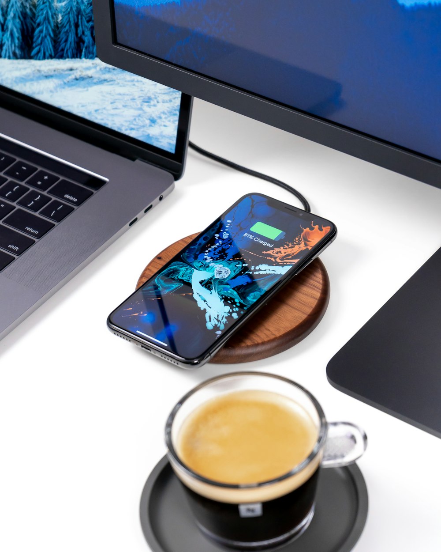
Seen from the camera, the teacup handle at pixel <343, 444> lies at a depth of 482 mm.
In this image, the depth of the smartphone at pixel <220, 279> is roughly 598 mm.
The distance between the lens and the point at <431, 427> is 532 mm.
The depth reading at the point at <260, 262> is 606 mm.
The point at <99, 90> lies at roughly 717 mm from the camera.
